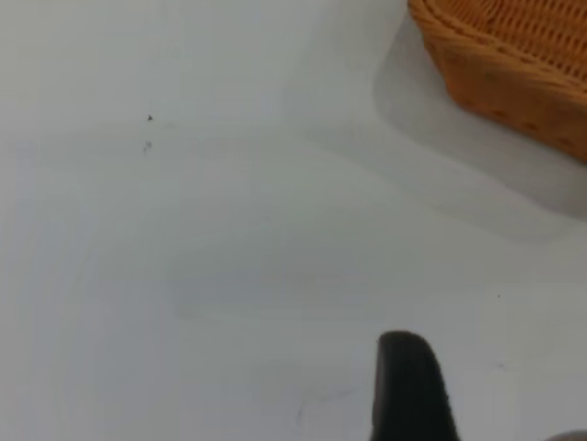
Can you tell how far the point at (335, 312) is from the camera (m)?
0.443m.
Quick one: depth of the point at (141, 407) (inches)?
16.6in.
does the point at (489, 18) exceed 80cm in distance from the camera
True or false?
False.
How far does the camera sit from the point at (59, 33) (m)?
0.535m.
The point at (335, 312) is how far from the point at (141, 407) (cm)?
11.8cm.
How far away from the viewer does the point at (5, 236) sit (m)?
0.468m.
